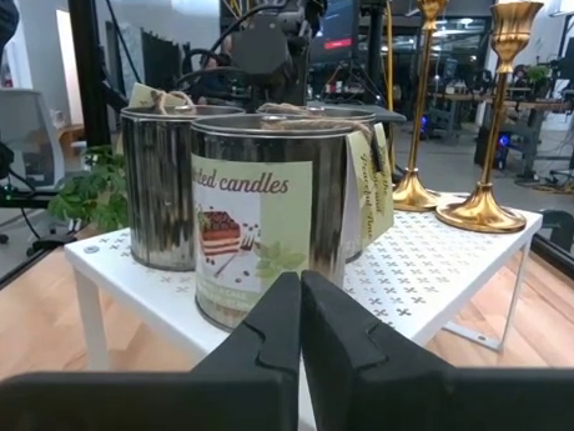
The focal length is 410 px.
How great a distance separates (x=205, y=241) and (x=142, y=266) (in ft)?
0.281

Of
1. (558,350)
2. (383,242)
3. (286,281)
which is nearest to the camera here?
(286,281)

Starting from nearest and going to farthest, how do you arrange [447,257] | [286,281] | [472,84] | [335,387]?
[335,387] → [286,281] → [447,257] → [472,84]

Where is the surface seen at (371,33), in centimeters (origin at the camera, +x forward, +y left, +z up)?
(127.5, -26.0, 56.7)

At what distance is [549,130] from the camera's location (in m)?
4.671

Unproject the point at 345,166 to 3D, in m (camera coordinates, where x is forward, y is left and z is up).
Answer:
(0.165, -0.023, 0.020)

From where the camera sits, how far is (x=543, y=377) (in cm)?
3.6

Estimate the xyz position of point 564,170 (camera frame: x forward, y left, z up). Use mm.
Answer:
(4173, -2755, 447)

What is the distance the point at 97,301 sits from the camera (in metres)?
0.284

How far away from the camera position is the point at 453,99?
18.909ft

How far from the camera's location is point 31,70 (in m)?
4.118

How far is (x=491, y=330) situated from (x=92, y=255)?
39.3 cm

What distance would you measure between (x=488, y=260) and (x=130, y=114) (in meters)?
0.235

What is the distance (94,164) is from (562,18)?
530.9 cm

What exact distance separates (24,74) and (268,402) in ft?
16.568

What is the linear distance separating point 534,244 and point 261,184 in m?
0.629

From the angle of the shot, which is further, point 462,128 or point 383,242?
point 462,128

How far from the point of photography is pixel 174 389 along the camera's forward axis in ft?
0.113

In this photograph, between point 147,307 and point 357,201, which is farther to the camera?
point 147,307

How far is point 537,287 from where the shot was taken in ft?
1.716

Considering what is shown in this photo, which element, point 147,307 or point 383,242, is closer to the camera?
point 147,307

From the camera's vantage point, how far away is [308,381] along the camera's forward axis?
0.093 meters

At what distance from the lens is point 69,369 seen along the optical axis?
1.138ft
